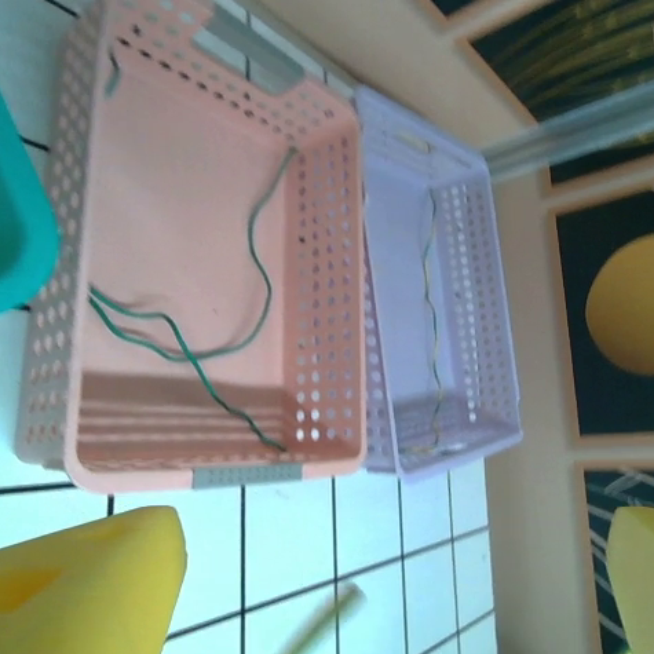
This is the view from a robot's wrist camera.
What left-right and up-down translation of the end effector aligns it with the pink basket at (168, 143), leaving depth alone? left by 0.163 m and up by 0.021 m
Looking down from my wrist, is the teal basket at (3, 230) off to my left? yes
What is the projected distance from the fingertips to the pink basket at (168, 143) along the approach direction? approx. 0.342 m
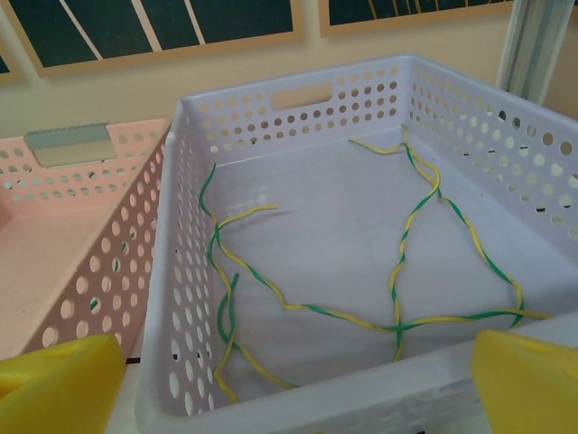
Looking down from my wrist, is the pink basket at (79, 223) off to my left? yes
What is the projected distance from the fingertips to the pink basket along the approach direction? approx. 0.236 m
